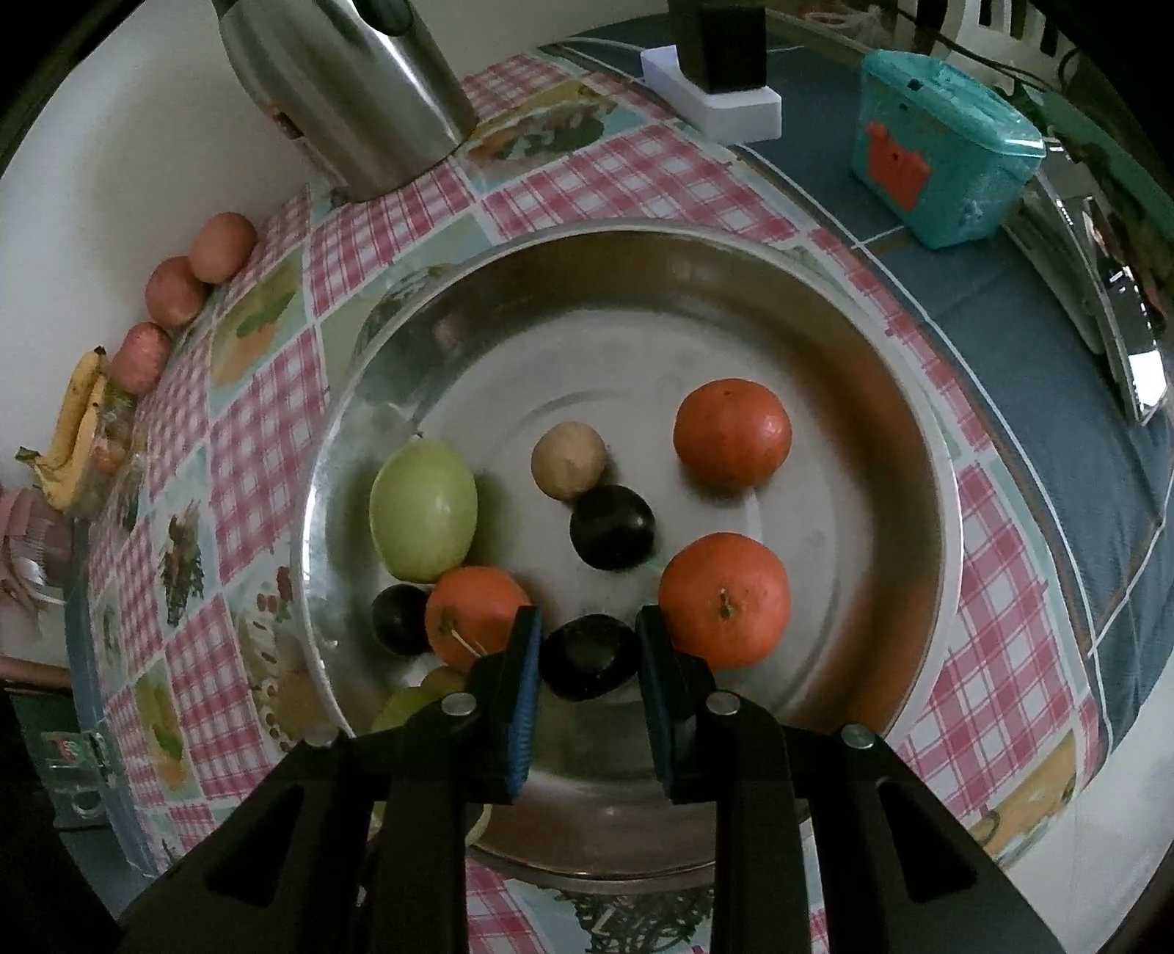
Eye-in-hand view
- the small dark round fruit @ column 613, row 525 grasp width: 2.7 cm
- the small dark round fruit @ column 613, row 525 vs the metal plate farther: the metal plate
